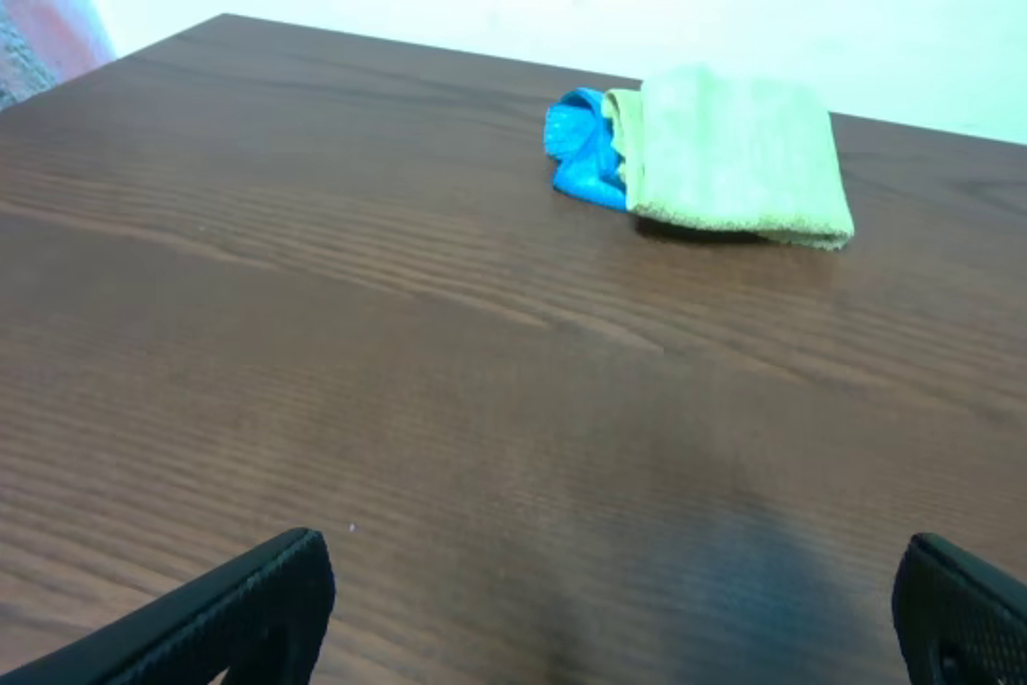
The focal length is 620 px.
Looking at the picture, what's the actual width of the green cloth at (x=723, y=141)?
Roughly 0.143 meters
